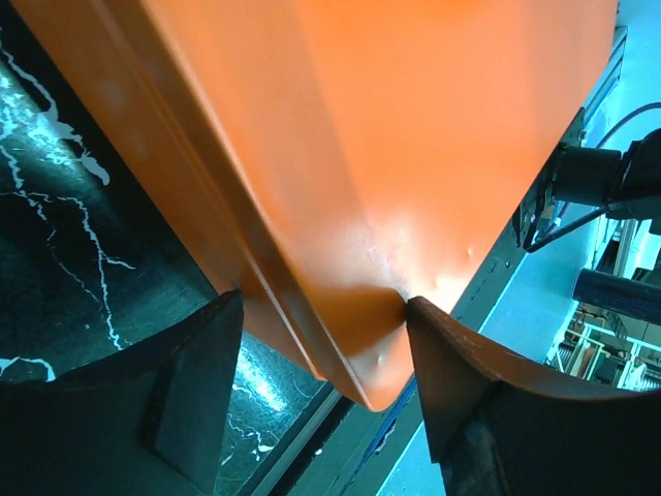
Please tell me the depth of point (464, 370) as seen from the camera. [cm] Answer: 8.6 cm.
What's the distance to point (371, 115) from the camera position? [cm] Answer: 11.6 cm.
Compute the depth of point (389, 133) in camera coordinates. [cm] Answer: 12.4 cm.
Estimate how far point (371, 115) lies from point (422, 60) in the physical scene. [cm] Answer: 3.0 cm.
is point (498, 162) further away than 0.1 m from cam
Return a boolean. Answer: True
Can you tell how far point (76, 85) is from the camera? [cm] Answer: 11.2 cm.
